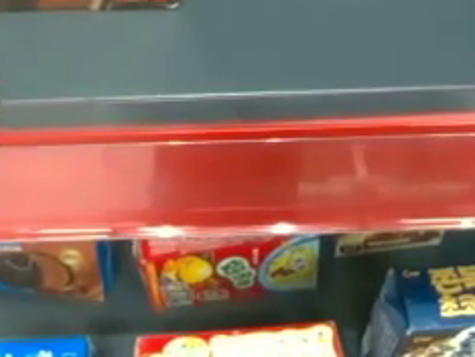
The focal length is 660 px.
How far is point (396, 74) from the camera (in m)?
0.206
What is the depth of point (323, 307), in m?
0.545
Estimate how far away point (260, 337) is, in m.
0.462
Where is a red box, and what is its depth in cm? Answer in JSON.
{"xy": [197, 268], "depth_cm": 52.2}
